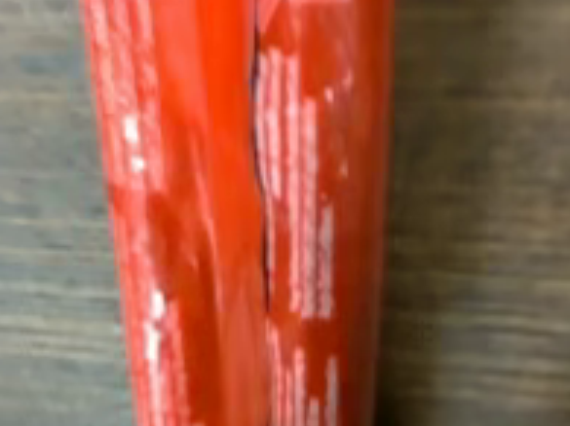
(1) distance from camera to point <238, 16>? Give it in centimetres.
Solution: 7.6cm
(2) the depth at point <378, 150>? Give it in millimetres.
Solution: 79mm
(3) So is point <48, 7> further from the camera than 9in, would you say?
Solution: nope
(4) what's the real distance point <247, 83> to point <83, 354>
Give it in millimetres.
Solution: 48mm
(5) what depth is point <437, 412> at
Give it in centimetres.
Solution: 10.3cm
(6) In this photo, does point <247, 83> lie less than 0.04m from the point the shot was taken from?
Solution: nope
